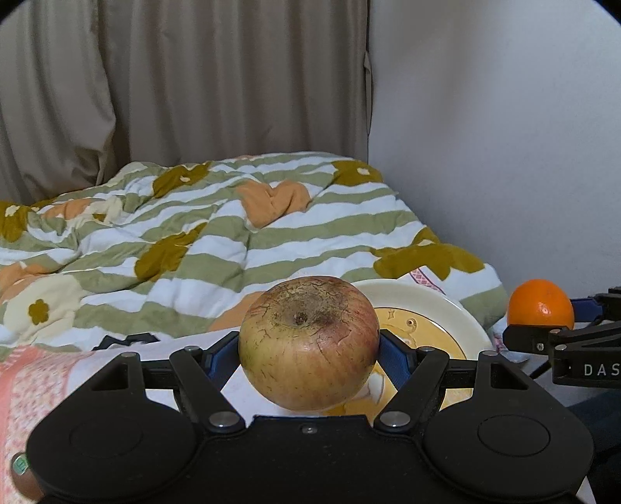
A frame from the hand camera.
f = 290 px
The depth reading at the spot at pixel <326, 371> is 111 millimetres.
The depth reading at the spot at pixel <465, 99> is 630 millimetres.
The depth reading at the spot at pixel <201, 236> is 648 millimetres.
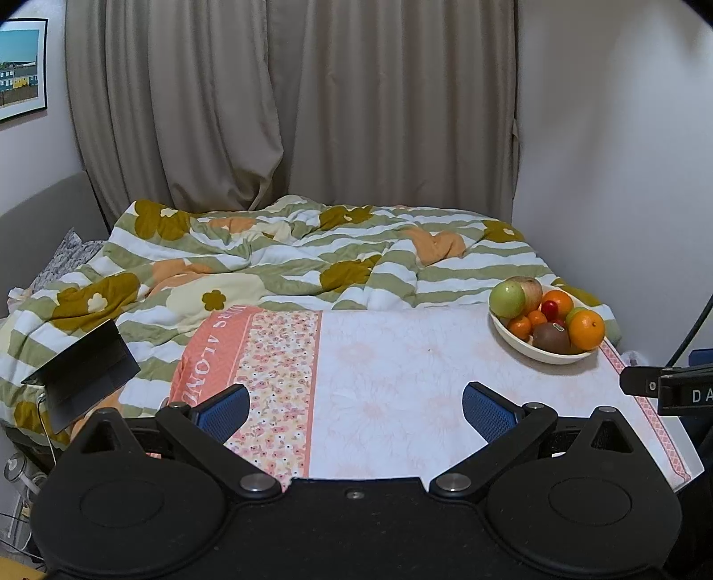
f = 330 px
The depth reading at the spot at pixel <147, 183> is 1298 millimetres.
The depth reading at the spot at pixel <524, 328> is 441 millimetres.
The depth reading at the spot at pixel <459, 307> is 537 millimetres.
